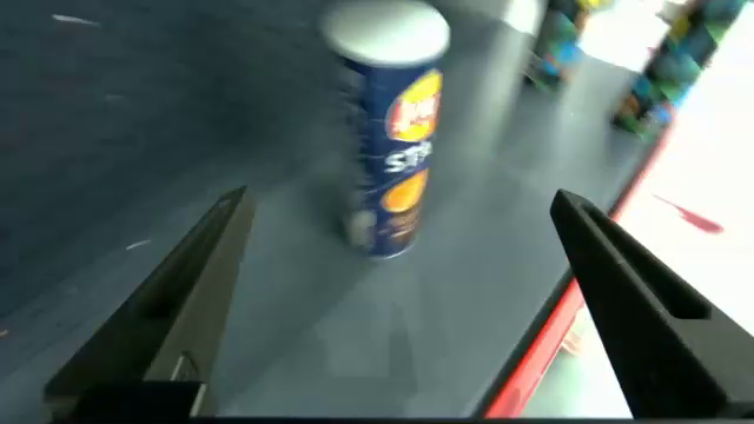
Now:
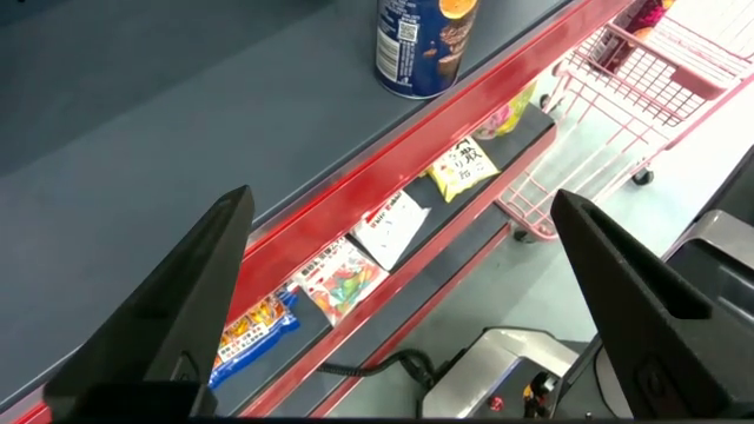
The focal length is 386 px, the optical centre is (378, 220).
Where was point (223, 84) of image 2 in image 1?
[302, 379]
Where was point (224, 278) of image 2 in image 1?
on the gripper
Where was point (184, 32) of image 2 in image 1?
[254, 316]
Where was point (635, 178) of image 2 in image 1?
hidden
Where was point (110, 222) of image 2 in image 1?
out of view
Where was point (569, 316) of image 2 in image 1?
out of view
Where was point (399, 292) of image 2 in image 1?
out of view
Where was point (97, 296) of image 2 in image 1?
out of view
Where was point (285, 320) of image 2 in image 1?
out of view
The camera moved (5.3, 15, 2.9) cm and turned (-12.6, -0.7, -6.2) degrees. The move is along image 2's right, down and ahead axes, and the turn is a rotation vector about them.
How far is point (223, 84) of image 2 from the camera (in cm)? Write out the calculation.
Match in image 1: (302, 379)
Lens distortion: small
Without the rotation = (302, 379) rotated by (12.6, 0.7, 6.2) degrees = (300, 278)
Disparity in y = 278 - 84 = 194 px
Pixels from centre = 278 - 220 = 58 px
Depth = (focal length · move down - pixels from centre · move ahead) / disparity = (386 · 15 - 58 · 2.9) / 194 = (5790 - 168.2) / 194 = 5621.8 / 194 = 29.0 cm
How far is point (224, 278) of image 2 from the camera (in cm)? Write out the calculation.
Match in image 1: it moves with the camera, so can't triangulate
Estimated depth ≈ 10.1 cm
